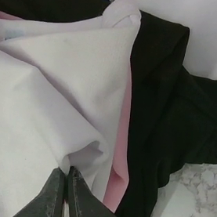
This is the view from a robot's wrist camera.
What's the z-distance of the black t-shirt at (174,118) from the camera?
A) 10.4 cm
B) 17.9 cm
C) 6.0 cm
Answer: B
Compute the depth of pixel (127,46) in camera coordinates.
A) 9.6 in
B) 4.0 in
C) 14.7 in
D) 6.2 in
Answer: D
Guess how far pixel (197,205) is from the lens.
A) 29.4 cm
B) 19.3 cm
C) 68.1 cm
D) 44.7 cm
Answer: B
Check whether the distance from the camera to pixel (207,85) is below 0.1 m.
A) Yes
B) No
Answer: B
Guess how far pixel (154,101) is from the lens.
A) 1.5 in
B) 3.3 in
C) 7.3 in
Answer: C
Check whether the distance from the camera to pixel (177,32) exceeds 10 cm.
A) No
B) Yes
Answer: B
